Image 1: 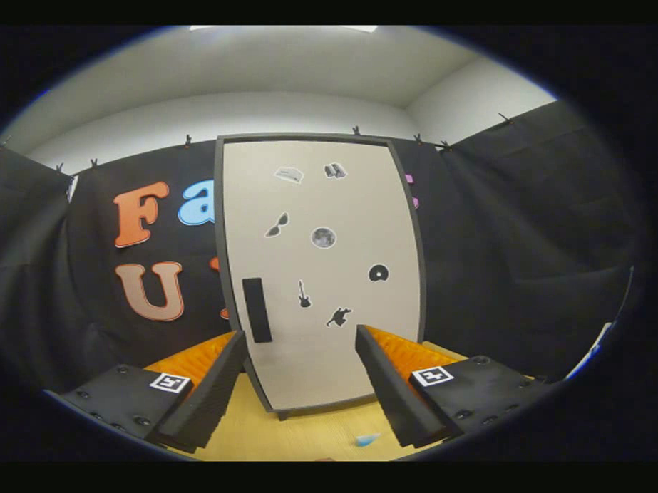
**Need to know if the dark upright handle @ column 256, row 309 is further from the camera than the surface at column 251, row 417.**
no

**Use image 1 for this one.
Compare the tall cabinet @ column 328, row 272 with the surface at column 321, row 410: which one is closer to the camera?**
tall cabinet @ column 328, row 272

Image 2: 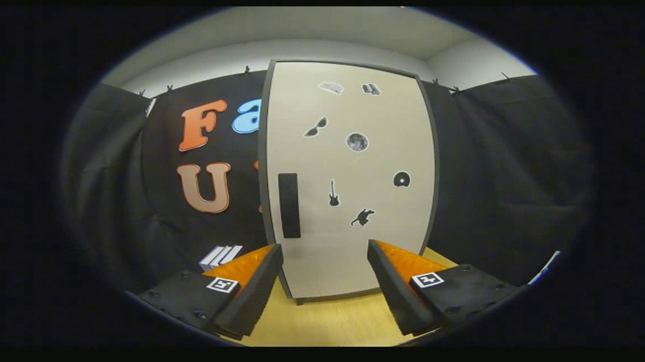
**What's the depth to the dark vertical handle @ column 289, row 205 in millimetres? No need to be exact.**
299

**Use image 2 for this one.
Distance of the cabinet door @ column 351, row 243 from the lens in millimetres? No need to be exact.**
328

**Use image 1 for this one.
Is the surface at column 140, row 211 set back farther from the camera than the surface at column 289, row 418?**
yes

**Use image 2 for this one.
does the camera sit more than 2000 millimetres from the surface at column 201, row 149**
no

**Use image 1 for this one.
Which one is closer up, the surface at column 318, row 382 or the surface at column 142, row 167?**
surface at column 318, row 382

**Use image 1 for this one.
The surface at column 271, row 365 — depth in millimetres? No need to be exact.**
423

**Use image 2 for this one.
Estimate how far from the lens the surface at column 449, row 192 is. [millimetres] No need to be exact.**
865

